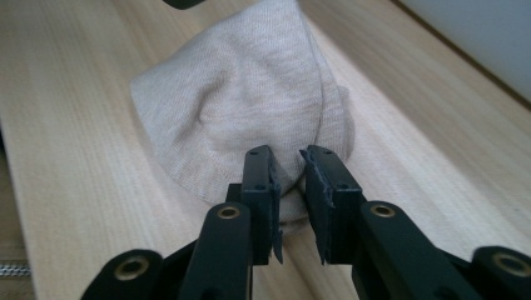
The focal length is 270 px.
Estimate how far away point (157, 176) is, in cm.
12.6
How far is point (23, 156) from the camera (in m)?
0.136
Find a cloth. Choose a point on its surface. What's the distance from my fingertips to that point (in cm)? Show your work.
Where the fingertips would meet: pixel (286, 165), depth ≈ 11.2 cm
Cloth: pixel (244, 93), depth ≈ 9.8 cm
Ahead = object depth - fingertip depth = 9.8 - 11.2 = -1.4 cm
Right of the fingertips ≈ -1.6 cm
Down from the fingertips ≈ -2.7 cm
Total distance = sqrt(ahead^2 + right^2 + down^2) = sqrt((-1.4)^2 + (-1.6)^2 + (-2.7)^2) = 3.4 cm
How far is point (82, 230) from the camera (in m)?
0.119
